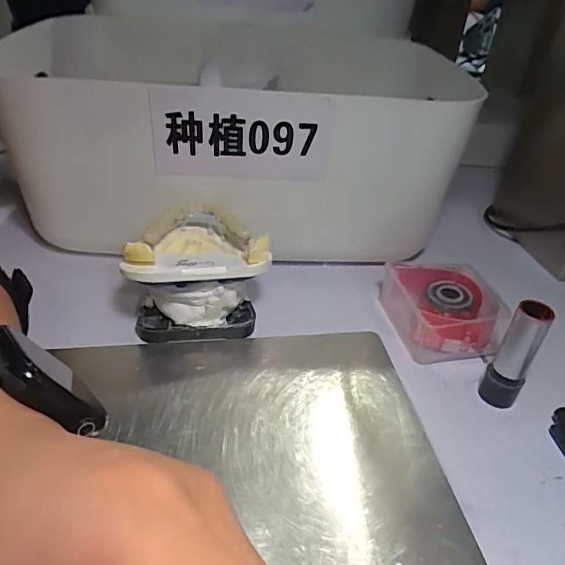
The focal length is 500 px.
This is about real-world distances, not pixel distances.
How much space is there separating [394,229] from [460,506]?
0.185m

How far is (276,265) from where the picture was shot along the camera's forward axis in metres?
0.348

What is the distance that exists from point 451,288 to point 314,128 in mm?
122

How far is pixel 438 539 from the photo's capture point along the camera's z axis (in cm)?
19.8

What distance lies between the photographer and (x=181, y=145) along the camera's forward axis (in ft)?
0.923

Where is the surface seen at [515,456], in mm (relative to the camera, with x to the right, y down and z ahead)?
(111, 83, 237)

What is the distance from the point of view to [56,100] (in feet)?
0.846

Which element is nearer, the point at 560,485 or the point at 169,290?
the point at 560,485

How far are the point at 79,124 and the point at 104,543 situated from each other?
228 millimetres

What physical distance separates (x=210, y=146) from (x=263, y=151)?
3.1 cm

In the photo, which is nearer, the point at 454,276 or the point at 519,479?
the point at 519,479

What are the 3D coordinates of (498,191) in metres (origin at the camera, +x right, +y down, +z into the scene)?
(0.196, -0.082, 0.449)

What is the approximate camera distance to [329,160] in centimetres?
29.4

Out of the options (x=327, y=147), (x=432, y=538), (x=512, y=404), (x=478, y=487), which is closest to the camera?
(x=432, y=538)

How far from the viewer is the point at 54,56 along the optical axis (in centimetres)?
42.3

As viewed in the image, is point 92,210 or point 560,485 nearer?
point 560,485

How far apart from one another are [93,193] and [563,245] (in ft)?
1.057

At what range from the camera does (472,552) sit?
198 millimetres

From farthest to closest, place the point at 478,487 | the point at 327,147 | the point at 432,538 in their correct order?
the point at 327,147, the point at 478,487, the point at 432,538

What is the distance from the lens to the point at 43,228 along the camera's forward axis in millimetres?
334

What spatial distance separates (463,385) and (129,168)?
8.82 inches

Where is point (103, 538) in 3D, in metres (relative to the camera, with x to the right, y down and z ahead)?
(-0.034, 0.049, 0.094)

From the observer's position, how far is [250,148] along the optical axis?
0.287 m
